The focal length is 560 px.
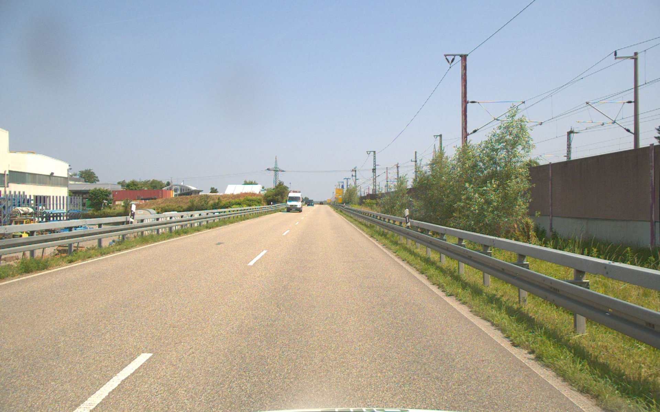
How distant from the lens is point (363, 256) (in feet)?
51.2

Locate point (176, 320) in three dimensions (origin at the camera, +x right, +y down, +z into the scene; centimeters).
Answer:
(-197, 139, 688)

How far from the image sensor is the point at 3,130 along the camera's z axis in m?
68.0

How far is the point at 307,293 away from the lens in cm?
926

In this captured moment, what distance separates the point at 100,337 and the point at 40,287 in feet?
13.6

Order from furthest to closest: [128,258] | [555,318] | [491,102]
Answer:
[491,102]
[128,258]
[555,318]

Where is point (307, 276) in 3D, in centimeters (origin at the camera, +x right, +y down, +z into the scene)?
(-56, 143, 1128)

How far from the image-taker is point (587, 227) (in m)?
21.0

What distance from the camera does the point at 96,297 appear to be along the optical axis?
8.44 meters

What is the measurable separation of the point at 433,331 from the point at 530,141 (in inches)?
611

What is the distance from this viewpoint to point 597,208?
2020 cm

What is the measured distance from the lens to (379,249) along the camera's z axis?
1820cm

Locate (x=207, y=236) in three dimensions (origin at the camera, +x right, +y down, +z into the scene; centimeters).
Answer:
(-527, 133, 2287)

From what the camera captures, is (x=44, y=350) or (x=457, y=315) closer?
(x=44, y=350)

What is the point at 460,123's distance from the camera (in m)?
39.4

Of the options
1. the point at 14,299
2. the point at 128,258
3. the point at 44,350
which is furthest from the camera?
the point at 128,258

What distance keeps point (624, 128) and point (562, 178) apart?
2027 cm

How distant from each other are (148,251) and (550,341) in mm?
12844

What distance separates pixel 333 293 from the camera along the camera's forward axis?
30.4 feet

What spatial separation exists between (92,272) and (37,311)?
4.20 meters

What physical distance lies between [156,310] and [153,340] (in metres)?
1.63

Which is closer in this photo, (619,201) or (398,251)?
(398,251)

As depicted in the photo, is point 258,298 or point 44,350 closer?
point 44,350
